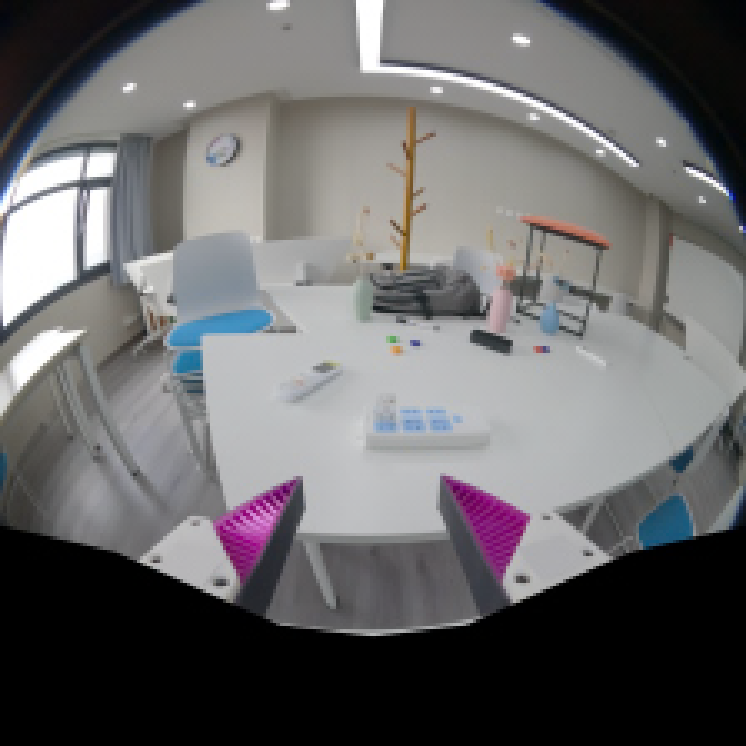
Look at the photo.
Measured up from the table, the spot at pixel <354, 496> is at 0.0 centimeters.
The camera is 33.2 centimeters above the table.
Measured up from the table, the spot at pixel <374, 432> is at 3.0 centimeters.
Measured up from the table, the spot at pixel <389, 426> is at 3.0 centimeters.
